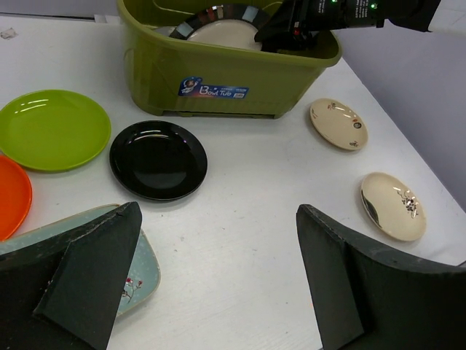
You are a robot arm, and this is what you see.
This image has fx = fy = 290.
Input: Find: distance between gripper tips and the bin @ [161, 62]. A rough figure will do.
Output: The bin is 32 cm away.
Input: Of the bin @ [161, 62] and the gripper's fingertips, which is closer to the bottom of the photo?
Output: The gripper's fingertips are nearer the bottom of the photo than the bin @ [161, 62].
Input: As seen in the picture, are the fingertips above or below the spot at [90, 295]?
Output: The fingertips appear above the spot at [90, 295] in the picture.
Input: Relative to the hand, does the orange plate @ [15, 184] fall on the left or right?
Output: Left for the orange plate @ [15, 184].
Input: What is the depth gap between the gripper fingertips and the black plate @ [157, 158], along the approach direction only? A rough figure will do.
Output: About 23 cm.
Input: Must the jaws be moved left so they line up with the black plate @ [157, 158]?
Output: yes
